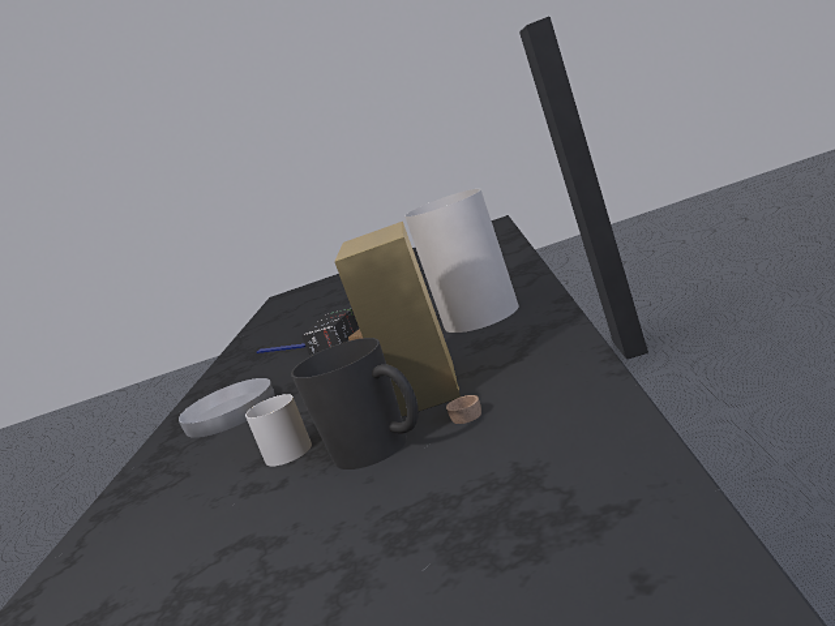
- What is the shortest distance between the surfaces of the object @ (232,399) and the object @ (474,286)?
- 24 cm
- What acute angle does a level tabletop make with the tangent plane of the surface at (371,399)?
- 86 deg
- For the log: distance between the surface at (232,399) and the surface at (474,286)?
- 37 cm
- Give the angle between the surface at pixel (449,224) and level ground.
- 90 deg
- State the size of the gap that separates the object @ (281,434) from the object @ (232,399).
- 14 cm
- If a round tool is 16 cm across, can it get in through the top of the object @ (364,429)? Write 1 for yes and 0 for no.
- 0
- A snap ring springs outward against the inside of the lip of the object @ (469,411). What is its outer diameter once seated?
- 3 cm
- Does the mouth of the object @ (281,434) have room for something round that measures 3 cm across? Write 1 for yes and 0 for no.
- 1
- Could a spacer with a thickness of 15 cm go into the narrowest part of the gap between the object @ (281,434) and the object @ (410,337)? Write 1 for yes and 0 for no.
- 0
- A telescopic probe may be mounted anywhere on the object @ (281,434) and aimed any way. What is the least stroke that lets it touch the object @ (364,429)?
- 4 cm
